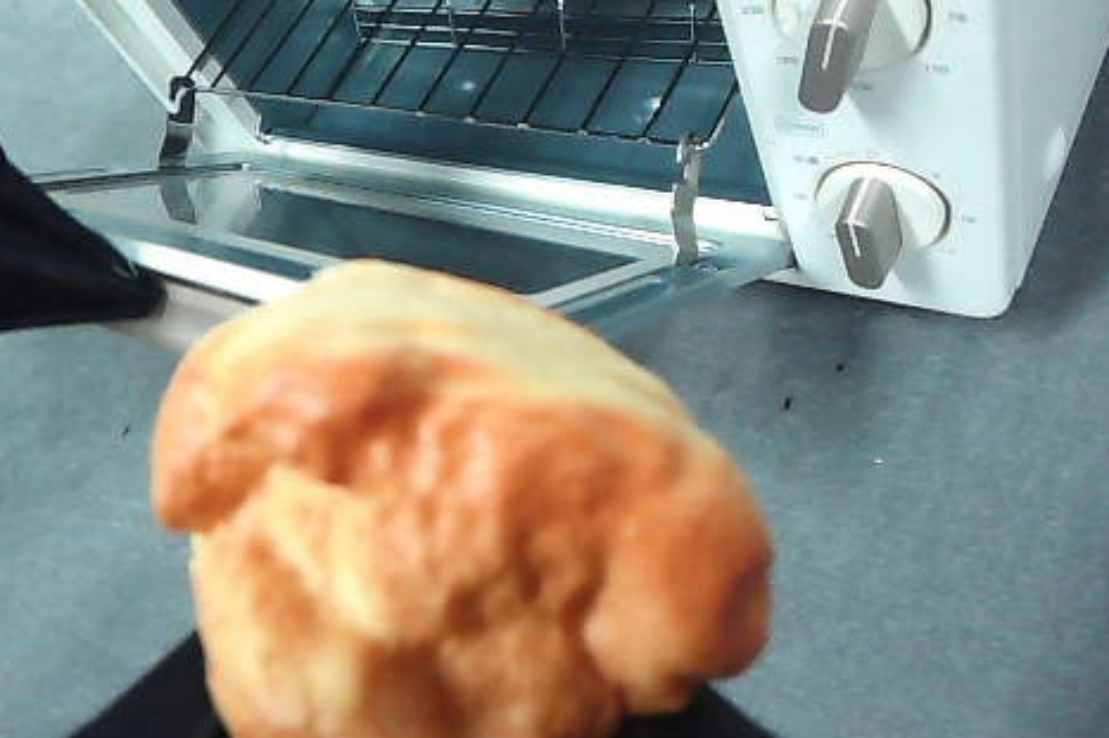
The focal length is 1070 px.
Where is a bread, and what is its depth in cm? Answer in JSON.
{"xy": [457, 575], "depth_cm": 7.7}
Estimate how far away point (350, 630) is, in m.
0.08
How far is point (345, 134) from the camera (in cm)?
53.7
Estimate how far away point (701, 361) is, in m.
0.40
